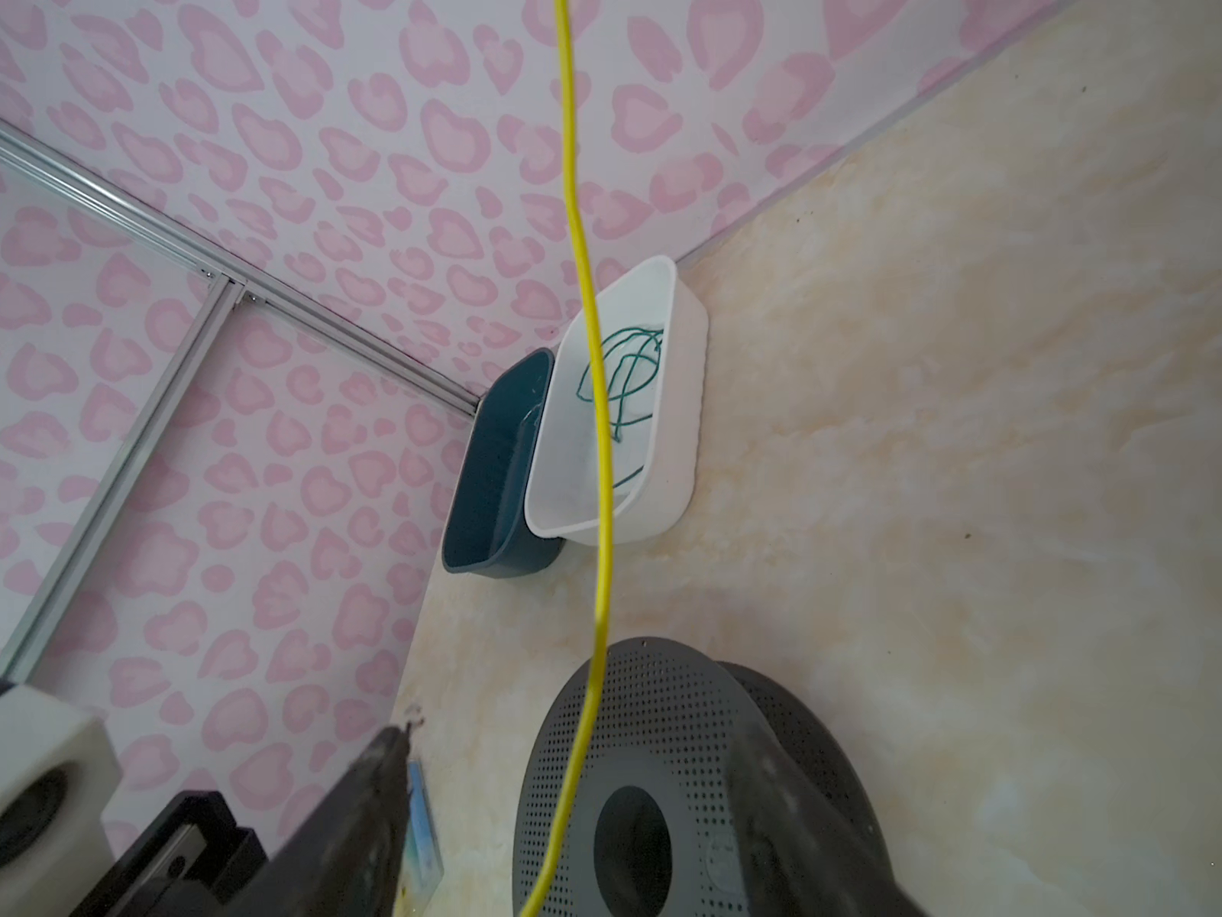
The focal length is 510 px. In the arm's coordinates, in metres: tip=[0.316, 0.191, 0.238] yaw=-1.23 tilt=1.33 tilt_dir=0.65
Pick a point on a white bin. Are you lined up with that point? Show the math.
White bin: at (677, 398)
Spot straight below the gripper: (1009, 844)
Gap right in the image: about -0.075 m
Gap up in the image: about 0.272 m
Image right, in the arm's axes = (cos(yaw), sin(yaw)) = (cos(-1.23), sin(-1.23)) = (0.334, -0.942)
Image up, in the arm's axes = (-sin(yaw), cos(yaw)) = (0.942, 0.334)
Move = gap right * image right + gap up * image up = -0.075 * (0.334, -0.942) + 0.272 * (0.942, 0.334) = (0.231, 0.161) m
Target = tip + move = (0.316, 0.191) + (0.231, 0.161) = (0.547, 0.352) m
Length of the move = sqrt(0.231^2 + 0.161^2) = 0.282 m
Lined up (within 0.02 m)? 0.282 >= 0.02, so no
